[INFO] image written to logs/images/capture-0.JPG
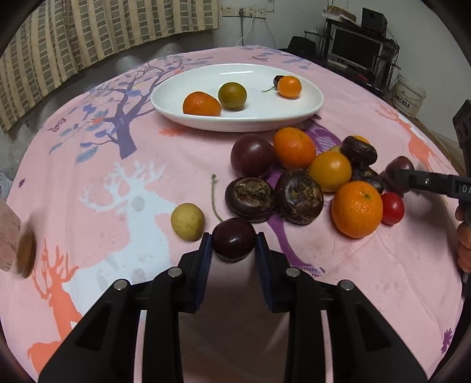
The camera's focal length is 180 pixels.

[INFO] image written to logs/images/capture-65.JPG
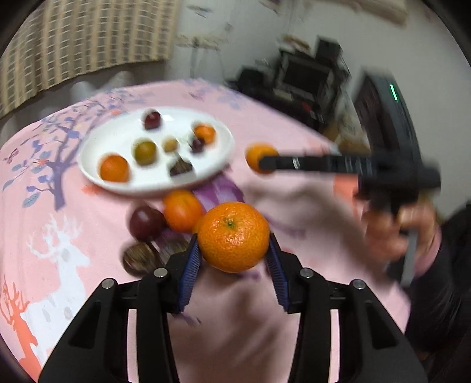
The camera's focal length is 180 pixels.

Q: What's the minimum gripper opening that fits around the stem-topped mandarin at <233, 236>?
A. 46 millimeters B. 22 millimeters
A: A.
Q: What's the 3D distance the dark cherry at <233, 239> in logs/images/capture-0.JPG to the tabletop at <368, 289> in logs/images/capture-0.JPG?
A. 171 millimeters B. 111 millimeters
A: B.
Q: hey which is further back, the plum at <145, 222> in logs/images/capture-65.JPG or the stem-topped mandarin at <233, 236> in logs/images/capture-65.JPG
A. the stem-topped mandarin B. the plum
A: B.
